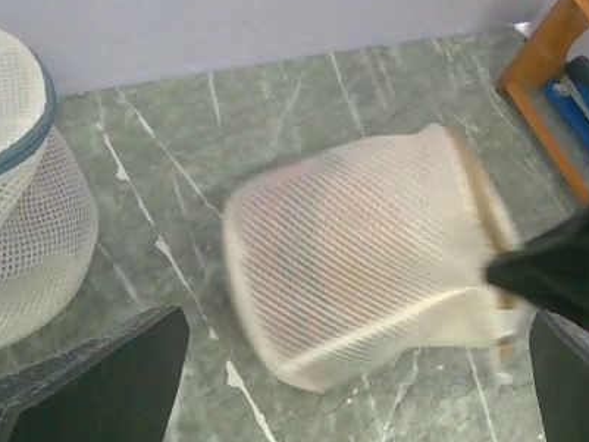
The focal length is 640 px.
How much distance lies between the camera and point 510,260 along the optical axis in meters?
0.364

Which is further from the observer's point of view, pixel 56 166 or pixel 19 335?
pixel 56 166

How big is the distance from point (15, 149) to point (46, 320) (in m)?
0.116

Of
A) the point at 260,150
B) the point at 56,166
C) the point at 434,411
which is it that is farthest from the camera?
the point at 260,150

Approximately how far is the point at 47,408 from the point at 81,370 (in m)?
0.012

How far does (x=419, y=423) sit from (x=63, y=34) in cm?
41.9

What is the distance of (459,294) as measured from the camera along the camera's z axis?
39.4 centimetres

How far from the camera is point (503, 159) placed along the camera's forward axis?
711mm

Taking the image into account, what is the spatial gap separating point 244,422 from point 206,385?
3.8 cm

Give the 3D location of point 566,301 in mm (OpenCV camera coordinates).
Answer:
(156, 46, 344)

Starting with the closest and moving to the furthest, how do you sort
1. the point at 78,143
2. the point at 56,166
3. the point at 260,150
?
1. the point at 56,166
2. the point at 78,143
3. the point at 260,150

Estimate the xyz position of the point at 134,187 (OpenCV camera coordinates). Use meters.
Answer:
(-0.128, -0.027, 0.545)

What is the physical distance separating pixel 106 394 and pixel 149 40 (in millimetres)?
513

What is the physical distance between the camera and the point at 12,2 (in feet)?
1.605

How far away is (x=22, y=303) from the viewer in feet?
1.325

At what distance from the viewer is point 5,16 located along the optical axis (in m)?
0.497

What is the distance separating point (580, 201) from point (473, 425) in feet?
1.068

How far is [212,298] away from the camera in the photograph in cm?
50.8

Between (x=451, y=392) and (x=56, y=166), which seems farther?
(x=451, y=392)

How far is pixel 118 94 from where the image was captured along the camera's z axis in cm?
59.4

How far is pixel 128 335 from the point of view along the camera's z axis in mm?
123

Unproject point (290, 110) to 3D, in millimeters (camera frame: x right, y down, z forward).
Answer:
(-2, -110, 647)

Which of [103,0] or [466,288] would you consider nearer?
[466,288]
